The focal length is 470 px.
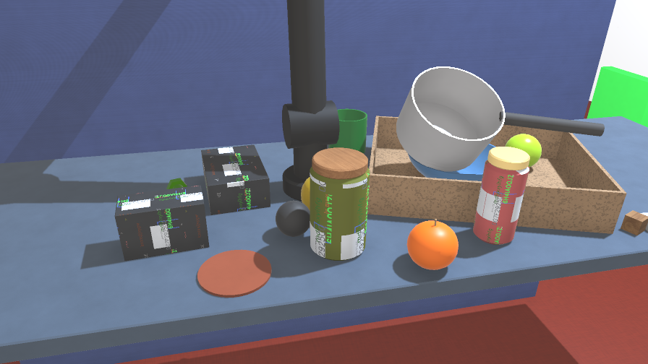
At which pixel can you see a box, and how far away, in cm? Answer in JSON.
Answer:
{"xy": [161, 222], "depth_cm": 67.8}

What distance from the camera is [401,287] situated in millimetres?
645

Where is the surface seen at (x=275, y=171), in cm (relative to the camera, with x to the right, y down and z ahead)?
(-9.8, -2.1, 96.0)

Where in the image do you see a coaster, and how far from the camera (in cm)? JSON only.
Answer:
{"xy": [234, 273], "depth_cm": 65.9}

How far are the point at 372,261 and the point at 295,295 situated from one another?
13.3 cm

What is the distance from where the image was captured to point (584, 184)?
87.0 cm

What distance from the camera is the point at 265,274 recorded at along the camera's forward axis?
0.658m

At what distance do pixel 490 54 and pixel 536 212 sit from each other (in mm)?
649

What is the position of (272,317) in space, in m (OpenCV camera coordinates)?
(-0.068, 0.177, 0.617)

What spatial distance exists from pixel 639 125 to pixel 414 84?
77.3 cm

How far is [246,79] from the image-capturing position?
115.6 cm

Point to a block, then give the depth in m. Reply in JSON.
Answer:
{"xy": [634, 222], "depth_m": 0.759}

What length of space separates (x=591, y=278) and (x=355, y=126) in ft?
4.571

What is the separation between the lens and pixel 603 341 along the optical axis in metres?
1.557

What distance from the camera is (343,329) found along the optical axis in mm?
1595

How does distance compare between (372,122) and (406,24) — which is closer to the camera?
(406,24)

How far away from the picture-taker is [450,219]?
0.795 metres

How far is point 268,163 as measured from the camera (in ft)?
3.260

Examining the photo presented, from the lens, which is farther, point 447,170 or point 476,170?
point 476,170

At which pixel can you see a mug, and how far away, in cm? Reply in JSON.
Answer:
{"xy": [351, 130], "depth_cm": 99.9}

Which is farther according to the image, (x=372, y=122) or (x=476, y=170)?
(x=372, y=122)
